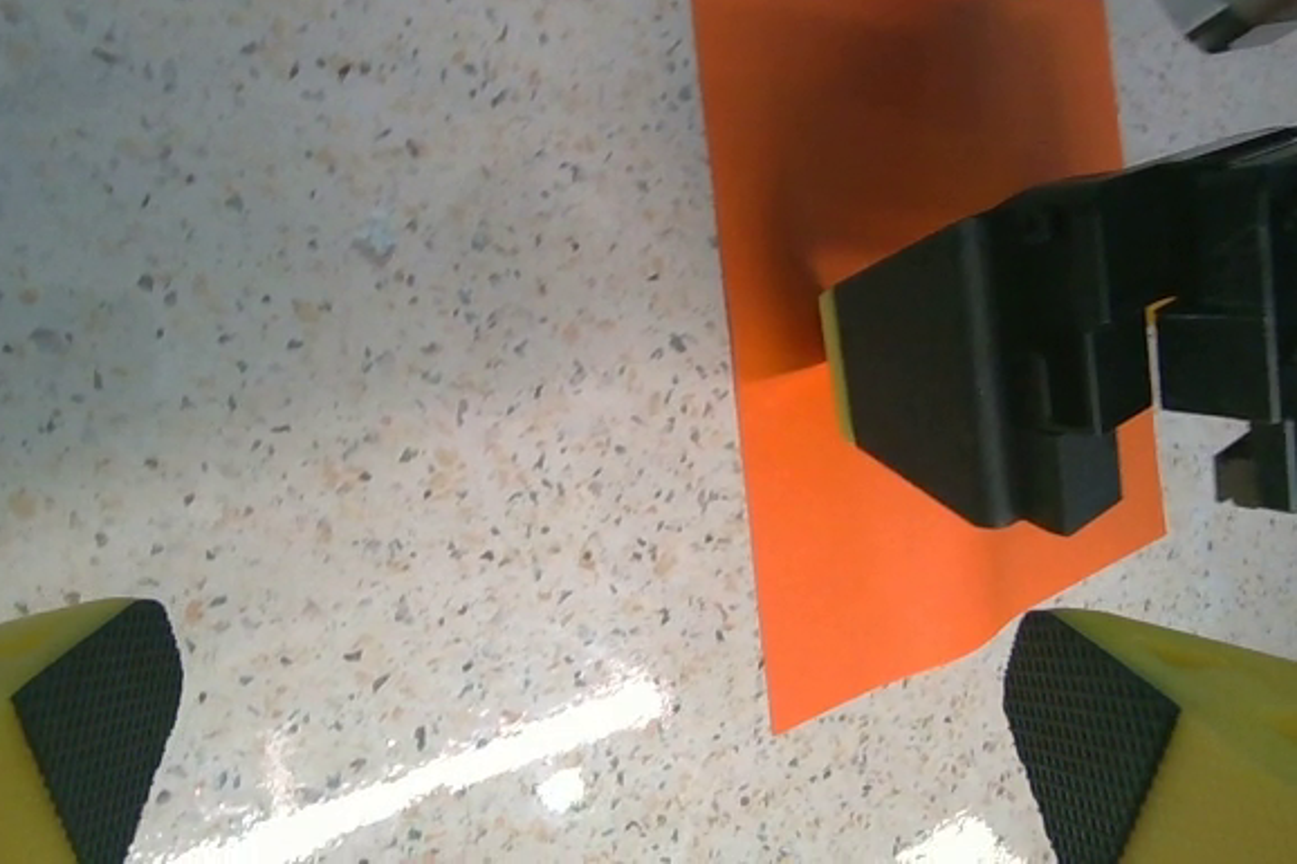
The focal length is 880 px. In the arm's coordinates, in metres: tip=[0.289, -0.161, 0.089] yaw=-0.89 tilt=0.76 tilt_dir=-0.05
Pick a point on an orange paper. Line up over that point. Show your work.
Orange paper: pixel (889, 95)
Going straight down, the gripper lands at: (359, 534)
Offset right in the picture ≈ 0.144 m
Offset up in the picture ≈ 0.107 m
Picture right, in the arm's axes = (cos(yaw), sin(yaw)) = (cos(-0.89), sin(-0.89)) = (0.629, -0.777)
Picture up, in the arm's axes = (-sin(yaw), cos(yaw)) = (0.777, 0.629)
Move = offset right × picture right + offset up × picture up = 0.144 × (0.629, -0.777) + 0.107 × (0.777, 0.629) = (0.174, -0.045) m
Goal = tip + move = (0.289, -0.161) + (0.174, -0.045) = (0.463, -0.206) m
Distance to move = √(0.174² + (-0.045)²) = 0.180 m
Lined up before moving (within 0.02 m)? 0.180 ≥ 0.02, so no
